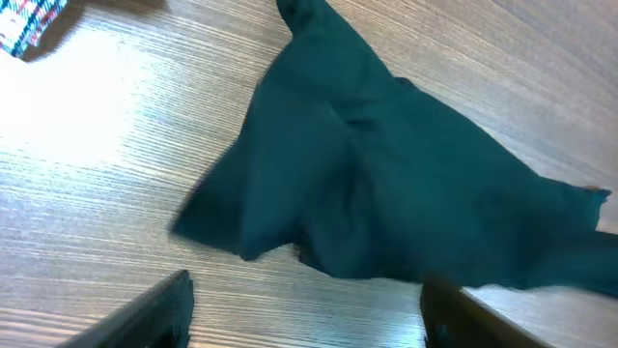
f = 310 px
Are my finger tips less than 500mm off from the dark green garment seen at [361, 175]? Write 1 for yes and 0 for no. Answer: 1
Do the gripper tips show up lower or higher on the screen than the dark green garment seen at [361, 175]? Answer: lower
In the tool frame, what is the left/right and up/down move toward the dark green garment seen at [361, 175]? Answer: 51mm right, 65mm down
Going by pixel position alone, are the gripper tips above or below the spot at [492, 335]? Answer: above
